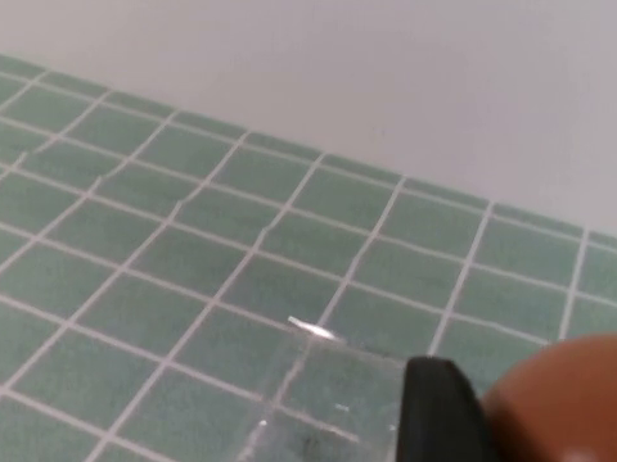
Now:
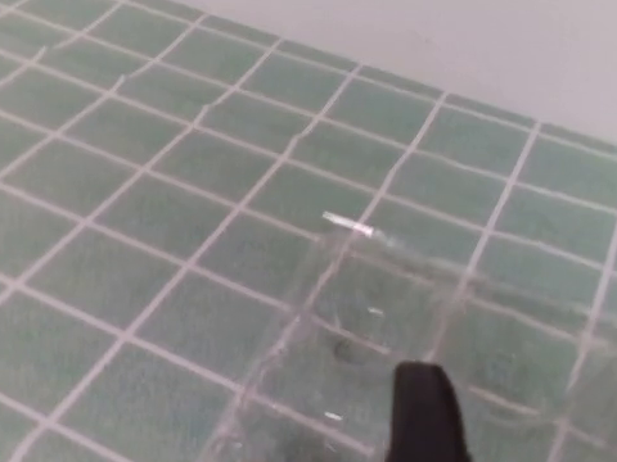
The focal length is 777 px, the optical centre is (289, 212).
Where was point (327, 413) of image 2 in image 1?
out of view
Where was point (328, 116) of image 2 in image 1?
[294, 206]
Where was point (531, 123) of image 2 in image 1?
[484, 205]
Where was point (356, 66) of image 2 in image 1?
[319, 155]
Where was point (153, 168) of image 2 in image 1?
[131, 267]
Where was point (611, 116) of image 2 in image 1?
[556, 197]
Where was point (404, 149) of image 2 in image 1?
[366, 236]
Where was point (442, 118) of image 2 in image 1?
[401, 204]
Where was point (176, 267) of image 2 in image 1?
[155, 364]
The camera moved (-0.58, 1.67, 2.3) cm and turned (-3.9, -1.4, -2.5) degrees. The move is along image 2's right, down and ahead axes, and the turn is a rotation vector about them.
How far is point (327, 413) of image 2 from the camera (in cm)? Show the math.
Same point in image 1: out of view, so can't triangulate
Depth ~ 25.1 cm
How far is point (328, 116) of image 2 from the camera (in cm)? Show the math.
Same point in image 1: (294, 206)
Lens distortion: small
With the camera's turn undone = (294, 206) rotated by (3.9, 1.4, 2.5) degrees = (314, 154)
Parallax in y = 154 - 116 = 38 px
Pixels from centre = 154 - 212 = -58 px
Depth = (focal length * move down - pixels from centre * move ahead) / parallax = (777 * 1.67 - (-58) * 2.3) / 38 = (1297.59 - (-133.4)) / 38 = 1430.99 / 38 = 37.7 cm
